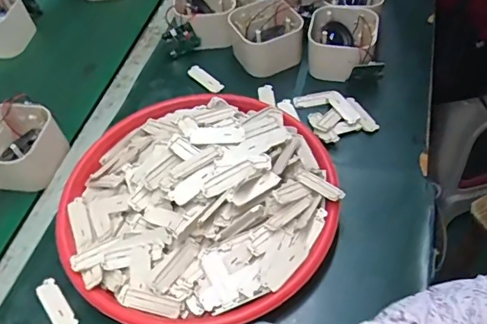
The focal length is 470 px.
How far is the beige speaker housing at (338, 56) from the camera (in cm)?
64.2
